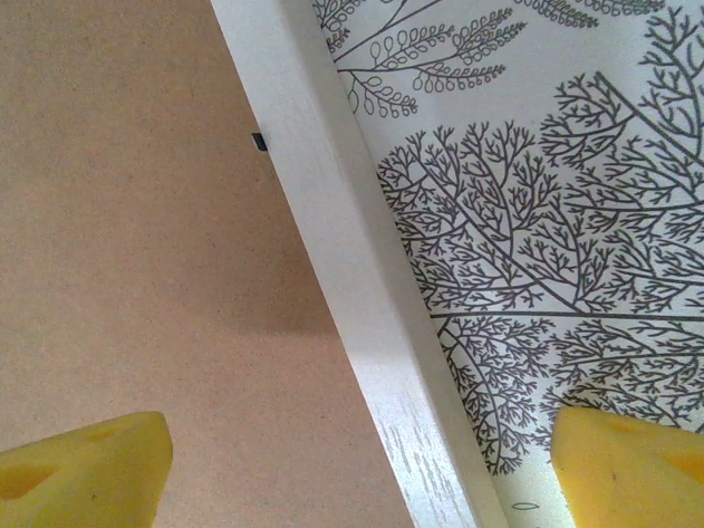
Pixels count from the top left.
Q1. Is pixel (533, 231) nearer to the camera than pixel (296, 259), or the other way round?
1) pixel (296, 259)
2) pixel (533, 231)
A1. 2

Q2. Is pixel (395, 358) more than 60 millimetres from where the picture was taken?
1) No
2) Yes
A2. 2

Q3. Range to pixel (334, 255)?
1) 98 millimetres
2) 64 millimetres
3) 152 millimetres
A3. 1

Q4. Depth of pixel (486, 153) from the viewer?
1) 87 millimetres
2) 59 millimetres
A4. 1

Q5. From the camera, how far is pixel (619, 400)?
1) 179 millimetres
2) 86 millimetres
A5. 2

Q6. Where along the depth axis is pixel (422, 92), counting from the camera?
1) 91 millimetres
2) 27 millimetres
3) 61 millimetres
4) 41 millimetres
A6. 1

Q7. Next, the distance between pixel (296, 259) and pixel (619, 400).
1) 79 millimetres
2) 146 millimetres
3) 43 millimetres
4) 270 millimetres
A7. 1

